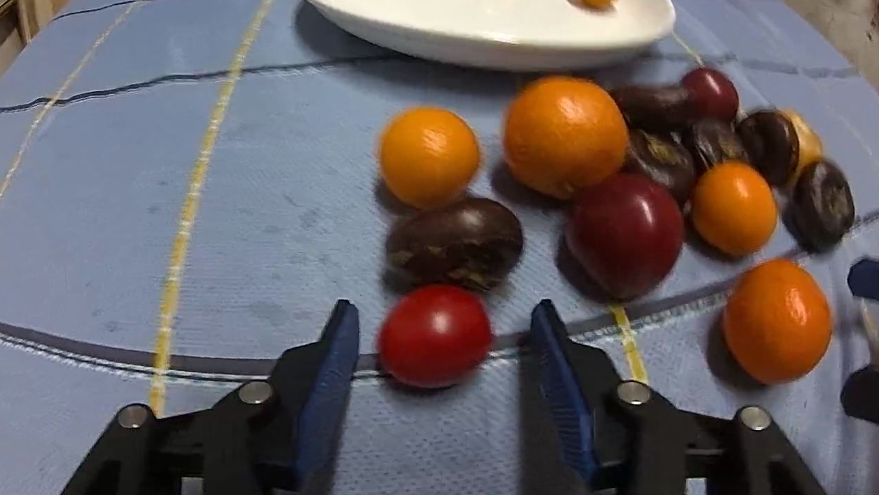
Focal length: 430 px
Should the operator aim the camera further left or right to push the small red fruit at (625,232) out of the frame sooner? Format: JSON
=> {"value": "left"}
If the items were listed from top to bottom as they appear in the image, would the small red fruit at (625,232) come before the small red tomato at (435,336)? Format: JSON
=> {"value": "yes"}
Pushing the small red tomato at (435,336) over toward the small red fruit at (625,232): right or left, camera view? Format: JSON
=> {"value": "right"}
